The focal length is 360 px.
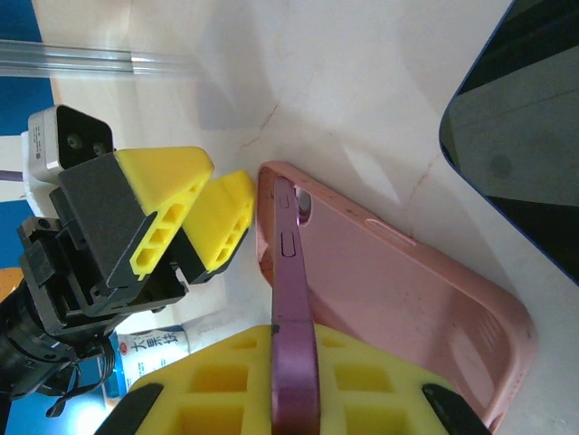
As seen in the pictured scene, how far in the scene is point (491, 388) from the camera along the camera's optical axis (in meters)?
0.100

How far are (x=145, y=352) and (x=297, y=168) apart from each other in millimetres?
423

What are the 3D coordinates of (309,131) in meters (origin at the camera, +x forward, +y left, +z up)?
(0.170, -0.011, 0.041)

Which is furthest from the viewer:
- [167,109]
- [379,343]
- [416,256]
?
[167,109]

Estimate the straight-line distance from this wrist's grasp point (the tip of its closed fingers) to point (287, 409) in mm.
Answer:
37

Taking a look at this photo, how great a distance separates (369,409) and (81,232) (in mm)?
153

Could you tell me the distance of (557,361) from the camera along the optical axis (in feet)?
0.292

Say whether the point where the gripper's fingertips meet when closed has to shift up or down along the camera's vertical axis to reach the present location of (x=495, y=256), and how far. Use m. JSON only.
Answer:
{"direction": "up", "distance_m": 0.023}

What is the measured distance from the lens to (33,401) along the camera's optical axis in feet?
1.848

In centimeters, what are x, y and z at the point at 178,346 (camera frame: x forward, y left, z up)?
(51.7, 15.9, -18.8)

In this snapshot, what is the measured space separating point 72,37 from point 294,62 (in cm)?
57.8

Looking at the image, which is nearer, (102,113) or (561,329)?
(561,329)

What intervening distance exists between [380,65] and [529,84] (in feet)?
0.191

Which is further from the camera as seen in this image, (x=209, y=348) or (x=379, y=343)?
(x=379, y=343)

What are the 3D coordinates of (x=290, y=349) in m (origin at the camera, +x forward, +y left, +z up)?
(0.065, -0.001, -0.024)

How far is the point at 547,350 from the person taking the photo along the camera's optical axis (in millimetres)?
90

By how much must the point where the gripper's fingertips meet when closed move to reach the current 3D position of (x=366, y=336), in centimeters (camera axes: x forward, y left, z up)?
(5.1, -3.1, -1.5)

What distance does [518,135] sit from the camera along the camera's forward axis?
0.266 ft

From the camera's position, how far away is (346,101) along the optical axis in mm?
144

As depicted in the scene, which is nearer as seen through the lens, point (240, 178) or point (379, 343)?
point (379, 343)

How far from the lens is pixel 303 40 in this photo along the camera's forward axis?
16.4 cm

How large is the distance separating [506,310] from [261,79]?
17.0 centimetres

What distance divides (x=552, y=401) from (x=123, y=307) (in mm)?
173

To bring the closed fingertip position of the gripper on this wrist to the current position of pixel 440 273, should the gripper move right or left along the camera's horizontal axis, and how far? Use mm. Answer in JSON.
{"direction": "right", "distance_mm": 44}

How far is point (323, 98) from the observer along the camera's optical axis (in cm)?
15.7

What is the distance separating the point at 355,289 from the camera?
144 mm

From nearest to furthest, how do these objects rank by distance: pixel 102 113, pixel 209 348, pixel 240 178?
pixel 209 348 → pixel 240 178 → pixel 102 113
